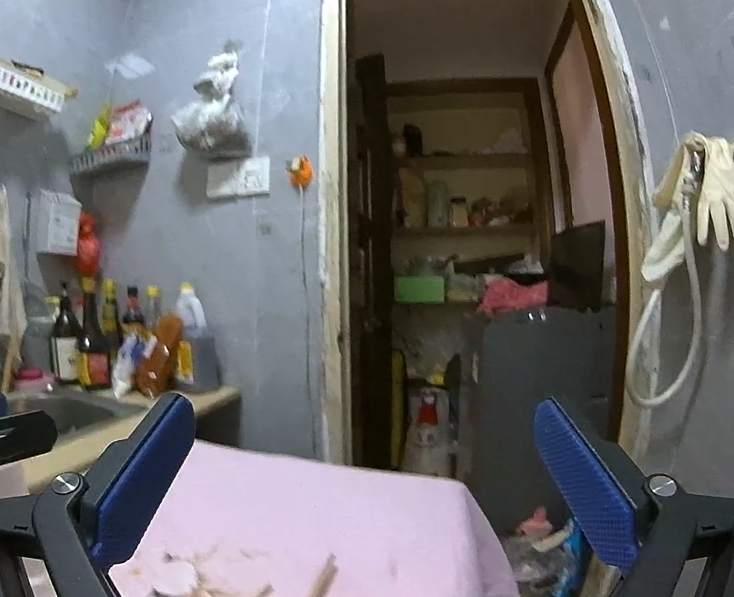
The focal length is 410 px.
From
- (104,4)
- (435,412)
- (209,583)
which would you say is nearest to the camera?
(209,583)

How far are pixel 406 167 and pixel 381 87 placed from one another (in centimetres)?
50.3

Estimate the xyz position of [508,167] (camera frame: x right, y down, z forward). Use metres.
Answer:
(0.773, -0.702, 2.044)

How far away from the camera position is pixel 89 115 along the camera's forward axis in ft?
3.100

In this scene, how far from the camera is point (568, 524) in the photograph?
1043 millimetres

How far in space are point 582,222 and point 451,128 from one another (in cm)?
92.4

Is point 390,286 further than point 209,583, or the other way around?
point 390,286

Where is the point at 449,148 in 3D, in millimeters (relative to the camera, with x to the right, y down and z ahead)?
(456, -816, 2100)

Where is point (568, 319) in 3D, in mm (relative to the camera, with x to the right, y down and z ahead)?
(611, 70, 1133)

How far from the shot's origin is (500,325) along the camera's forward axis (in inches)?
45.65

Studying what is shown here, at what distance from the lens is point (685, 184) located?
0.578m

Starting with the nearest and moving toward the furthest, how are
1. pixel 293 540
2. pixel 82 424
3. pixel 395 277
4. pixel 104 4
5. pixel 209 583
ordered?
pixel 209 583 < pixel 293 540 < pixel 82 424 < pixel 104 4 < pixel 395 277

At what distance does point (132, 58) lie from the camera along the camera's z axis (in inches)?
38.53

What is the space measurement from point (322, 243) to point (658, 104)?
87.3cm

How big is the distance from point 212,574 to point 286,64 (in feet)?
3.351

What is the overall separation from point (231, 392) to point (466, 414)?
0.901 metres

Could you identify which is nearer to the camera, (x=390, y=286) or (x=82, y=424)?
(x=82, y=424)

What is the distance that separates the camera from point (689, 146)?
0.558 metres

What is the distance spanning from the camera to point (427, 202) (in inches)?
83.21

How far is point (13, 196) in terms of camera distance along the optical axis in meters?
0.718

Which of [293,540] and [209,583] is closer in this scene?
[209,583]

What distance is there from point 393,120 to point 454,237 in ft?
2.477

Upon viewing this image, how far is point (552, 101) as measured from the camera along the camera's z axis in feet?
5.743
